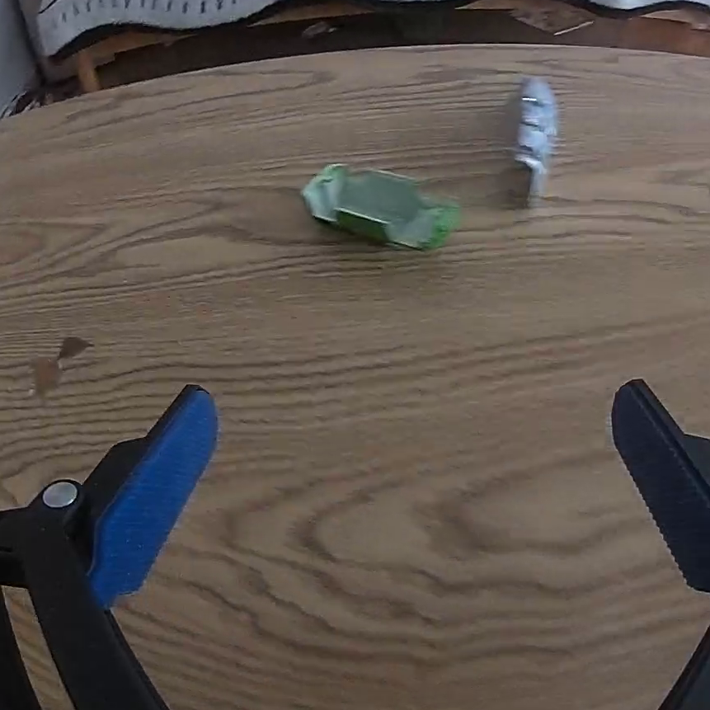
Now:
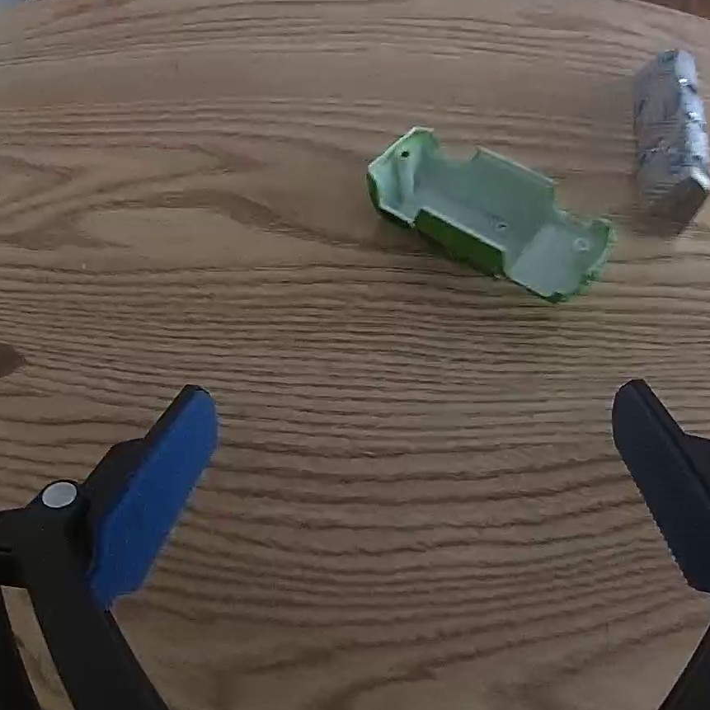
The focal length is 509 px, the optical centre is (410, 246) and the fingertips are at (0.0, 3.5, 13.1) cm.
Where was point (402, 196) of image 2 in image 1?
[329, 207]
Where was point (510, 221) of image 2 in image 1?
[395, 207]
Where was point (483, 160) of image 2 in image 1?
[375, 176]
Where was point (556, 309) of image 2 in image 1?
[434, 262]
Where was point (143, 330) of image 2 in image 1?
[171, 311]
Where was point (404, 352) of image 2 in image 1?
[343, 301]
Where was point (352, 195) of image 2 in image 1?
[299, 213]
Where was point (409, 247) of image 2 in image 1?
[339, 240]
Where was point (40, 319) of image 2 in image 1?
[96, 318]
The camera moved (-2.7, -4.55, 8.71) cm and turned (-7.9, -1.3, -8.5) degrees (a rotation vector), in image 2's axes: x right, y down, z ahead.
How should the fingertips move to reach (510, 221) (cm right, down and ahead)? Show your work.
Match in image 1: (395, 207)
Lens distortion: small
With the camera's turn undone = (395, 207) rotated by (7.9, 1.3, 8.5) degrees = (418, 134)
Shift in x = 418 − 510 = -92 px
Pixels from centre = 418 − 410 = 8 px
Depth = (focal length × move right − pixels from centre × move ahead) ÷ shift = (509 × (-2.7) − 8 × 8.71) ÷ (-92) = (-1374.3 − 69.68) ÷ (-92) = -1443.98 ÷ (-92) = 15.7 cm
Right of the camera = (x − centre x) × depth ÷ focal length = (510 − 410) × 15.7 ÷ 509 = 3.1 cm
Down from the camera = (y − centre y) × depth ÷ focal length = (221 − 246) × 15.7 ÷ 509 = -0.8 cm
From the fingertips = (right, down, depth) − fingertips = (3.1, -0.8, 15.7) − (0.0, 3.5, 13.1) = (3.1, -4.3, 2.6) cm
Between the fingers? no
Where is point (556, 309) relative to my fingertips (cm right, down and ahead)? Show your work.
Match in image 1: (434, 262)
Lens distortion: small
With the camera's turn undone = (434, 262) rotated by (7.9, 1.3, 8.5) degrees = (448, 196)
Shift in y = 196 − 309 = -113 px
Pixels from centre = 196 − 246 = -50 px
Depth = (focal length × move down − pixels from centre × move ahead) ÷ shift = (509 × (-4.55) − (-50) × 8.71) ÷ (-113) = (-2315.95 − (-435.5)) ÷ (-113) = -1880.45 ÷ (-113) = 16.6 cm
Right of the camera = (x − centre x) × depth ÷ focal length = (556 − 410) × 16.6 ÷ 509 = 4.8 cm
Down from the camera = (y − centre y) × depth ÷ focal length = (309 − 246) × 16.6 ÷ 509 = 2.1 cm
From the fingertips = (right, down, depth) − fingertips = (4.8, 2.1, 16.6) − (0.0, 3.5, 13.1) = (4.8, -1.4, 3.5) cm
Between the fingers? no
